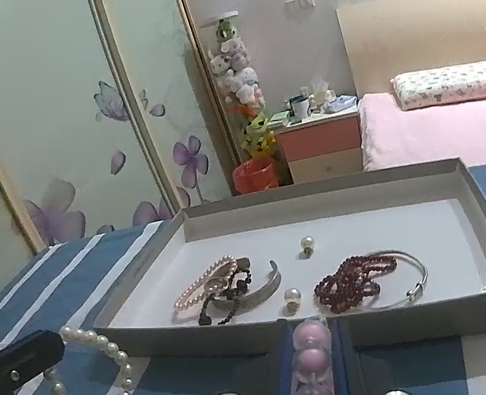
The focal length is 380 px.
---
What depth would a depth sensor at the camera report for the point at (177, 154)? 191 centimetres
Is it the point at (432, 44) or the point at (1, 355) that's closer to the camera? The point at (1, 355)
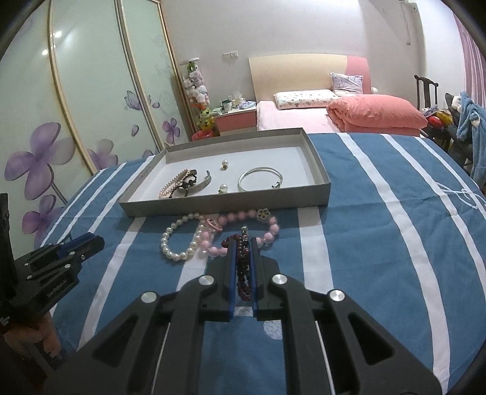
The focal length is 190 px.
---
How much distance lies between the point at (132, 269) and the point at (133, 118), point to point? 148 centimetres
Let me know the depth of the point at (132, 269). 20 centimetres
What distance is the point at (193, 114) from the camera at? 211 centimetres
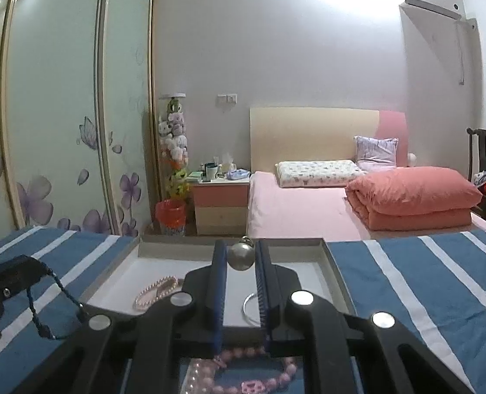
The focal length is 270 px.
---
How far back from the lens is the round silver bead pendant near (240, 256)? 12 centimetres
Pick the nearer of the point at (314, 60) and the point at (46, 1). The point at (46, 1)
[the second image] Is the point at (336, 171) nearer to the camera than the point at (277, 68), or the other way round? The point at (336, 171)
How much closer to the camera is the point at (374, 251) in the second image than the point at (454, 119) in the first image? 122 centimetres
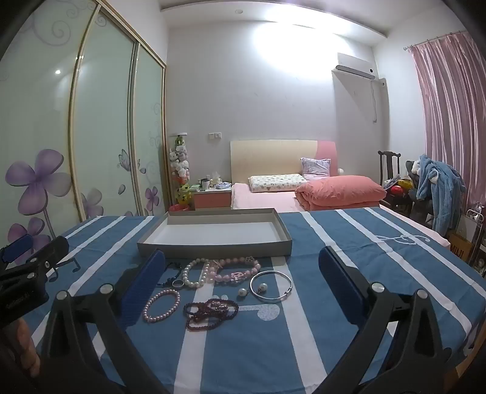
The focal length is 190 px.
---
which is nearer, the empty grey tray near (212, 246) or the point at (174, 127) The empty grey tray near (212, 246)
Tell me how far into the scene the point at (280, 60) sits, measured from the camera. 211 centimetres
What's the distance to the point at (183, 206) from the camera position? 224 centimetres
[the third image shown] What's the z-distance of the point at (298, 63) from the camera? 212 centimetres
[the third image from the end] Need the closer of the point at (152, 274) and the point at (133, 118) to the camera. The point at (152, 274)
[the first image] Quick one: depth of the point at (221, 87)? 220 centimetres
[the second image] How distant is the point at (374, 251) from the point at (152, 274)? 26 centimetres
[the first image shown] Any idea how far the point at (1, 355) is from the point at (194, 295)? 21 centimetres
